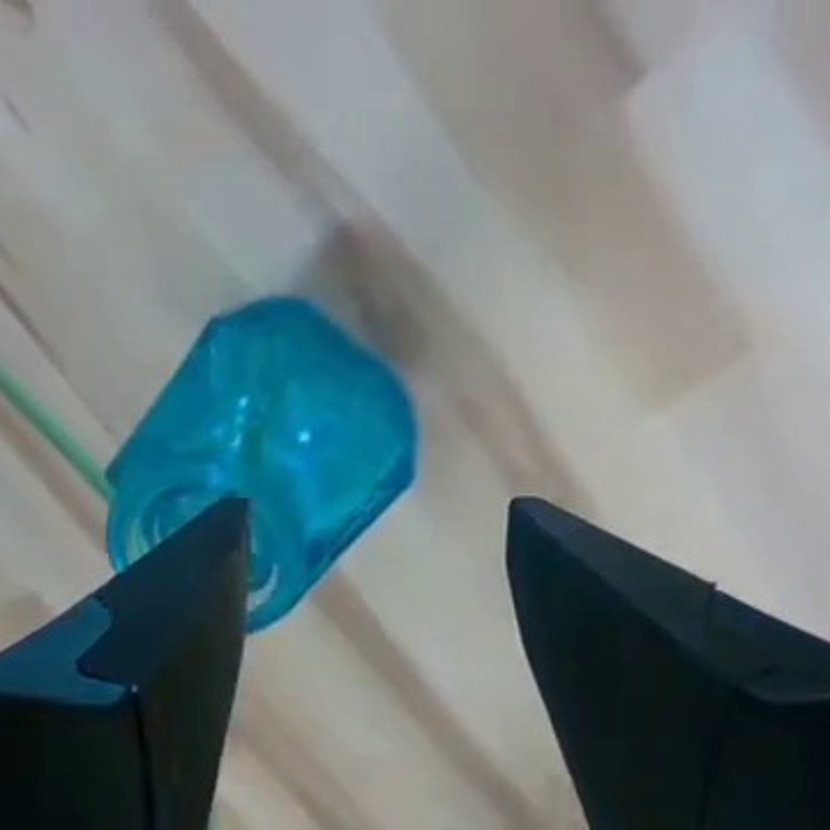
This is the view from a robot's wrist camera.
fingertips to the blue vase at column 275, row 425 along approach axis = 0.08 m
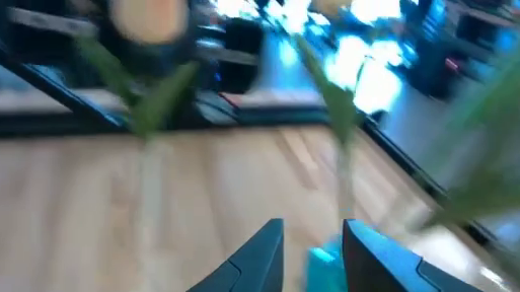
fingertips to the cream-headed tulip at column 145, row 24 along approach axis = 0.14 m
